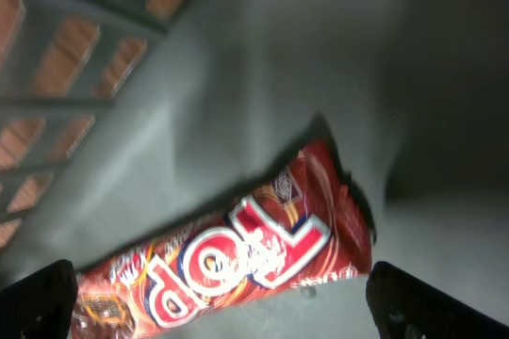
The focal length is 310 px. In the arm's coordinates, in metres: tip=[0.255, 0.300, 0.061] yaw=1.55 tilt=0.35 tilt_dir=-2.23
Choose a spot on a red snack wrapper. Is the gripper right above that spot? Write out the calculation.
Red snack wrapper: pixel (287, 241)
Spot straight below the gripper: (231, 247)
Error right in the picture ≈ 0.020 m
Error up in the picture ≈ 0.005 m
Picture right, in the arm's axes = (cos(yaw), sin(yaw)) = (cos(1.55), sin(1.55)) = (0.021, 1.000)
Picture up, in the arm's axes = (-sin(yaw), cos(yaw)) = (-1.000, 0.021)
Move = error right × picture right + error up × picture up = 0.020 × (0.021, 1.000) + 0.005 × (-1.000, 0.021) = (-0.005, 0.020) m
New position = tip + move = (0.255, 0.300) + (-0.005, 0.020) = (0.250, 0.320) m
Length of the move = √((-0.005)² + 0.020²) = 0.021 m
Lined up (within 0.02 m)? 0.021 ≥ 0.02, so no
